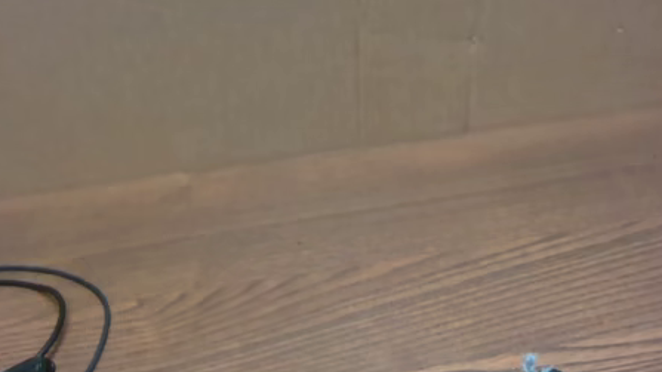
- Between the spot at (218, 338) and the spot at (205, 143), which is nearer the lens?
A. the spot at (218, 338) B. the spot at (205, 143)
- A. the spot at (218, 338)
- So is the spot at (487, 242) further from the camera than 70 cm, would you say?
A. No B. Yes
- A. No
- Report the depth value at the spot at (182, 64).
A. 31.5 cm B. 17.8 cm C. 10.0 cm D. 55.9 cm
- D. 55.9 cm
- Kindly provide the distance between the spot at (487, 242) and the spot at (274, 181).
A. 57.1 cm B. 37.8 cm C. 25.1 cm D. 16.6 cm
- C. 25.1 cm
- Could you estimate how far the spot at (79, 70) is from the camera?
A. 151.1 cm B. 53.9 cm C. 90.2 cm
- B. 53.9 cm
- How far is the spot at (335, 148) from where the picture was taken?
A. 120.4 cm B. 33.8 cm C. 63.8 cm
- C. 63.8 cm
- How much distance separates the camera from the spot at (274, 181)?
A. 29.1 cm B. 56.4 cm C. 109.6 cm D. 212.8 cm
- B. 56.4 cm
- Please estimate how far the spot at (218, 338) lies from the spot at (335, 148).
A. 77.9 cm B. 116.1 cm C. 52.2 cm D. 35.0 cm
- D. 35.0 cm
